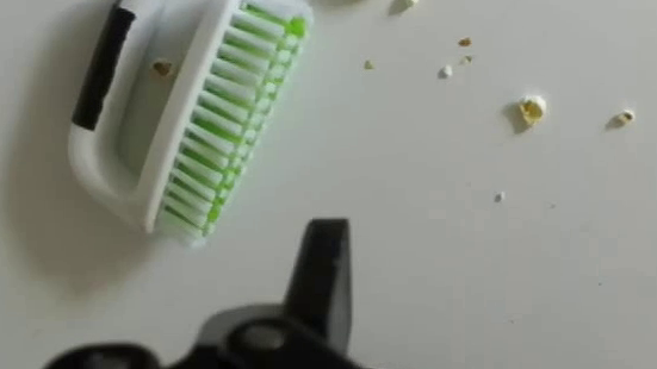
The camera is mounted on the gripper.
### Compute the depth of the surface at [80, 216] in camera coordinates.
36.5 centimeters

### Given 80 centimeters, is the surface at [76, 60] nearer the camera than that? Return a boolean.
true

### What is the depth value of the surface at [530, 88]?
34.6 centimeters

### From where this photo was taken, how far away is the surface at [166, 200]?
33.5 centimeters

